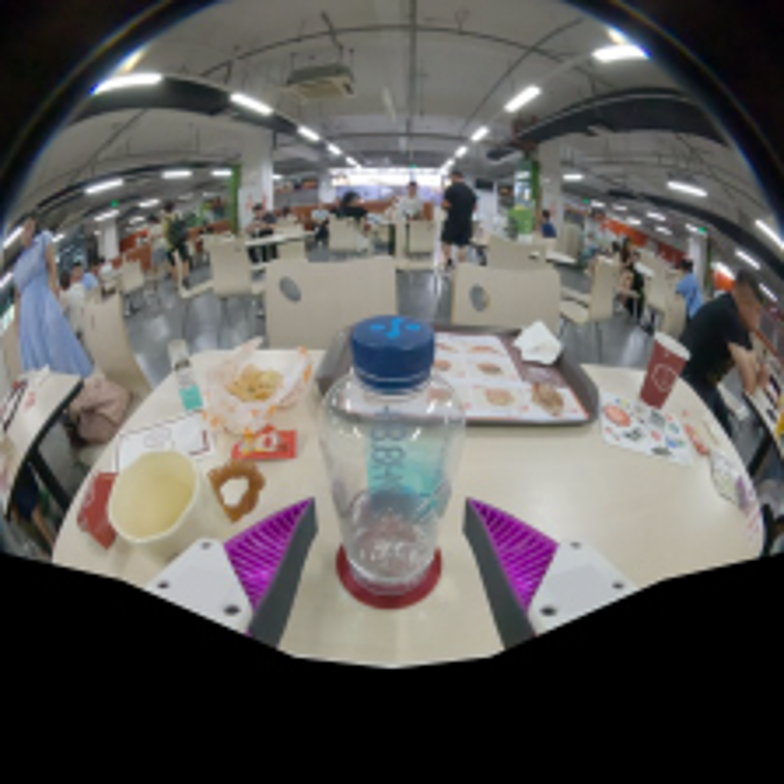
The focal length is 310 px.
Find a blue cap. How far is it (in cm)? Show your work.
Location: (390, 351)
Edges: (355, 353), (432, 353)
Size in the image = 432 - 355 = 77 px
True size ≈ 2.5 cm
Distance from the camera = focal length · true size / size in the image = 310 · 2.5 / 77 = 10.1 cm
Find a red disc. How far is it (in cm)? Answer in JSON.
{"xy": [421, 589], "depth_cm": 20.9}
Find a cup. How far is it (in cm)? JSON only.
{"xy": [162, 502], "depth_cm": 19.2}
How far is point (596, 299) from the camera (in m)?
1.565
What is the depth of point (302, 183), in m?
5.930
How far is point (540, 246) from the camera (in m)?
1.520
